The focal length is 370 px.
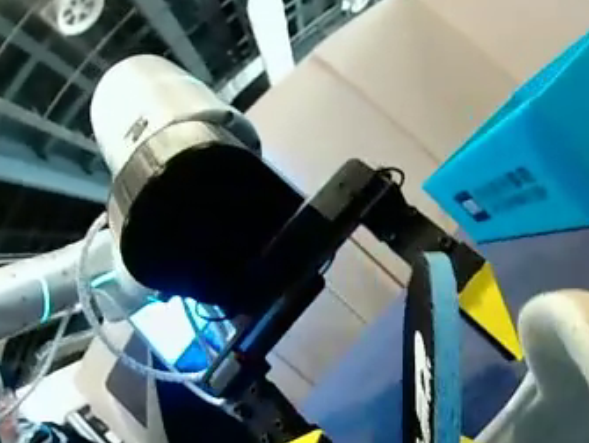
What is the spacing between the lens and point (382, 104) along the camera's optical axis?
1986 mm

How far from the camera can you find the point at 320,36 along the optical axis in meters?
5.88

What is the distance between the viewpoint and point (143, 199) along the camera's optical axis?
12.3cm

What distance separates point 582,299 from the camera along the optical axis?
0.222 feet

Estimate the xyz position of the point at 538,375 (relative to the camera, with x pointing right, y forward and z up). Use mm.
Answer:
(73, 87, -45)

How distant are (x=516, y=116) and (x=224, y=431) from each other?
2085mm

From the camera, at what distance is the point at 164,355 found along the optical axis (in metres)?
1.72

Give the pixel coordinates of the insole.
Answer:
[429,396]

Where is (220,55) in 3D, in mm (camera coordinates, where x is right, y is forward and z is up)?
(-1323, 5595, 2731)

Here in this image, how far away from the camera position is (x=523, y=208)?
0.38 metres

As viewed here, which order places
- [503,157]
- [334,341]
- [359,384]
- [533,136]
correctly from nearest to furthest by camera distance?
1. [533,136]
2. [503,157]
3. [359,384]
4. [334,341]

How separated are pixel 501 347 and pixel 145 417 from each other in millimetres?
2668

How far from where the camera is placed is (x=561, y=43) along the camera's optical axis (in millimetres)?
1533

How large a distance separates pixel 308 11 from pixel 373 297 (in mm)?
5623

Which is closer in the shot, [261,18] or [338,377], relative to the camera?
[338,377]

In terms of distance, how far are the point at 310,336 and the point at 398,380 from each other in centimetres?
155.3

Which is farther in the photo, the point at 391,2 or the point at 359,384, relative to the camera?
the point at 391,2

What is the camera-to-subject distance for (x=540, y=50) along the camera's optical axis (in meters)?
1.66
